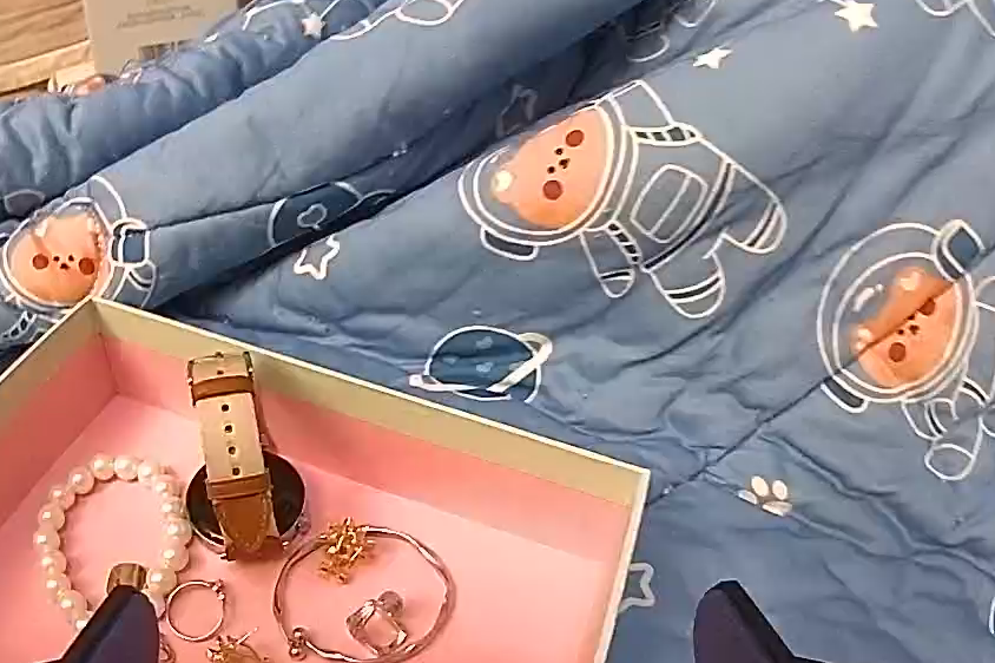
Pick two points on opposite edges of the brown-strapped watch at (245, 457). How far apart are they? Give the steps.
True size ≈ 5.9 cm
Endpoints: (245, 353), (245, 559)
Size in pixels = 559 - 353 = 206 px
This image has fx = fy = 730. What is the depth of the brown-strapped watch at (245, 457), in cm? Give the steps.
Depth = focal length * true size / size in pixels = 730 * 5.9 / 206 = 20.9 cm
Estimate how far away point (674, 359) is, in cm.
25.9
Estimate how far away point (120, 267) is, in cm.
26.4
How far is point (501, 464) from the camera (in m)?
0.22
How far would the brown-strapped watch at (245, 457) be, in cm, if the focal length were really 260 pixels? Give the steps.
Depth = focal length * true size / size in pixels = 260 * 5.9 / 206 = 7.4 cm
